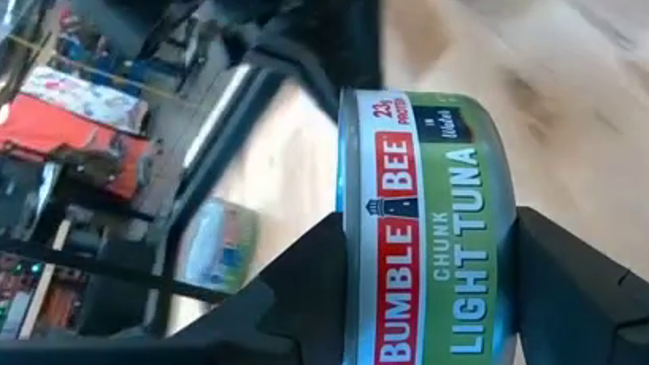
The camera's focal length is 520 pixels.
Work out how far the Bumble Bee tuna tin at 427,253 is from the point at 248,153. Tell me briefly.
About 47.2 centimetres apart.
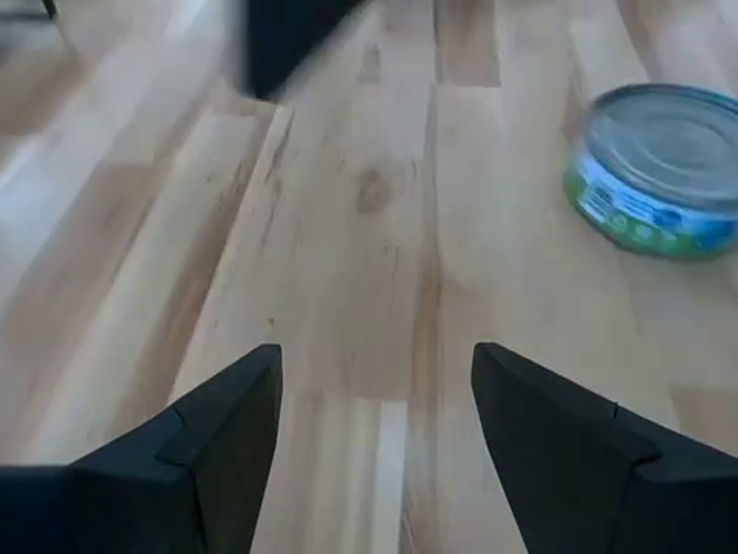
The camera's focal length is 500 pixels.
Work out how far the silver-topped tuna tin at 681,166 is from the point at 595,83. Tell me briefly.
About 11.9 centimetres apart.
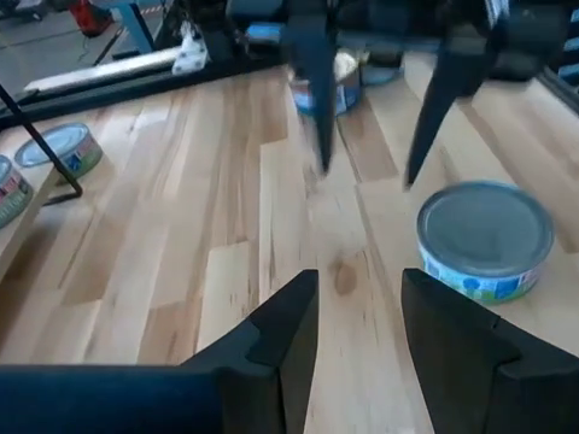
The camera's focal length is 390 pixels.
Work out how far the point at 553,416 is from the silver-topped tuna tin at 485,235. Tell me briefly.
About 21.8 centimetres apart.
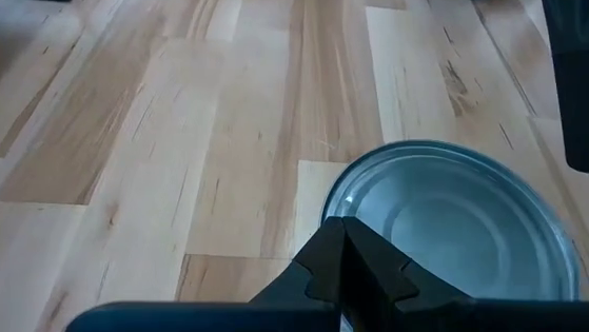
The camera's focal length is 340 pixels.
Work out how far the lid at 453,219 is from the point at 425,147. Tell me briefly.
About 2.9 centimetres apart.
